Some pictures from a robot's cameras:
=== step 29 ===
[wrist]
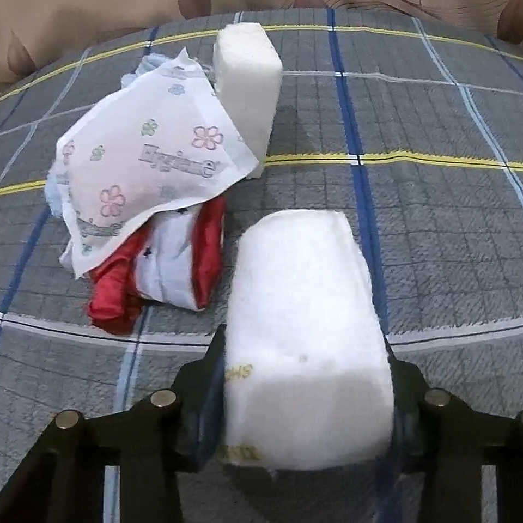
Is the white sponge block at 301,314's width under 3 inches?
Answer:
yep
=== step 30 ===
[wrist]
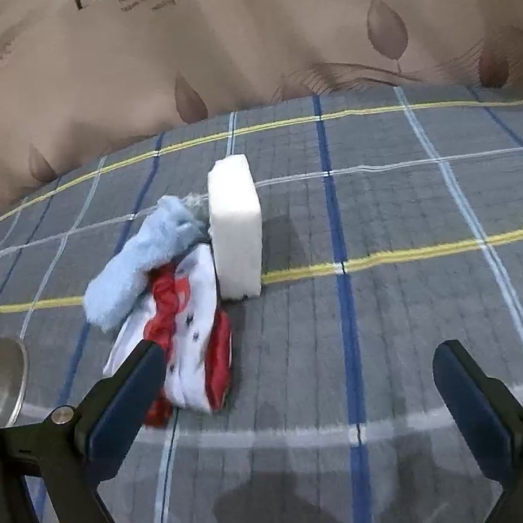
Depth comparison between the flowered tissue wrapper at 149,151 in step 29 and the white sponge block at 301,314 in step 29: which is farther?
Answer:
the flowered tissue wrapper
